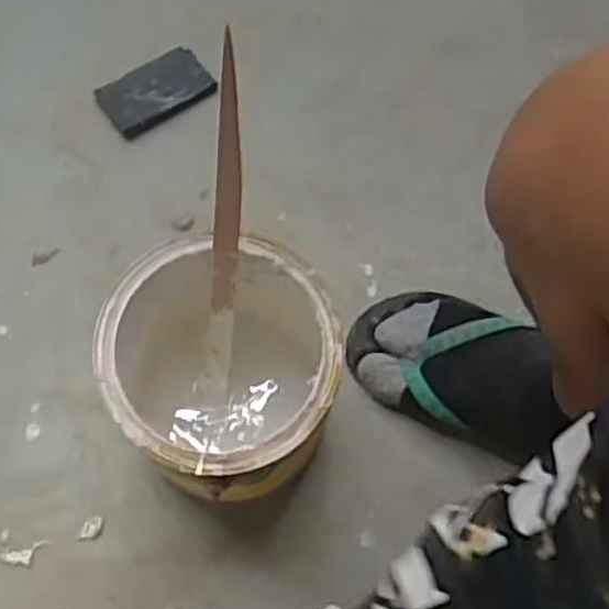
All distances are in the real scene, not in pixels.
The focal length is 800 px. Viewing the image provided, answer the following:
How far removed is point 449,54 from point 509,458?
1.366 feet

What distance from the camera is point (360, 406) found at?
72.2 centimetres

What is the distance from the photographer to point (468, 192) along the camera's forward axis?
2.541 ft

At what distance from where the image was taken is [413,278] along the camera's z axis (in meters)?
0.77

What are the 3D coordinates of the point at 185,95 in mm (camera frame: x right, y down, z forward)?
(-122, -215, 799)

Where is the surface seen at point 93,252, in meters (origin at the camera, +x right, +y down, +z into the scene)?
(-0.204, -0.051, 0.762)

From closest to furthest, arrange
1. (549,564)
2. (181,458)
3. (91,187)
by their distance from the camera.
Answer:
(549,564) → (181,458) → (91,187)

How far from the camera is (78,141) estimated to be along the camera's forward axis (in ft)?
2.54

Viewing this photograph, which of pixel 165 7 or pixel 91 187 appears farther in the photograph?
pixel 165 7

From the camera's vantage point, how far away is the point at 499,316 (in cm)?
73.2

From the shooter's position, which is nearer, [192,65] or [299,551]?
[299,551]

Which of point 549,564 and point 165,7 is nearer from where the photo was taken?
point 549,564

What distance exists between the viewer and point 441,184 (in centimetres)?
78.0

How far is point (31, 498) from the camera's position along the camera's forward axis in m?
0.70

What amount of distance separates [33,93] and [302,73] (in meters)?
0.31

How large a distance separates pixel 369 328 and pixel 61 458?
0.30 meters

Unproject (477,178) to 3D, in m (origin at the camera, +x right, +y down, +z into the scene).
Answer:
(0.165, -0.122, 0.776)

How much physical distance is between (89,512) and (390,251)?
1.178 ft

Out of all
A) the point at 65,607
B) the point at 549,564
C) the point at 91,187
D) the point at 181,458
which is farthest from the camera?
the point at 91,187

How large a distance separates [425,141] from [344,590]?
1.374 feet

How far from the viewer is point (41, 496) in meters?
0.70

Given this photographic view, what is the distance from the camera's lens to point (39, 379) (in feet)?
2.31

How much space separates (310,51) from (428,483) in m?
0.45
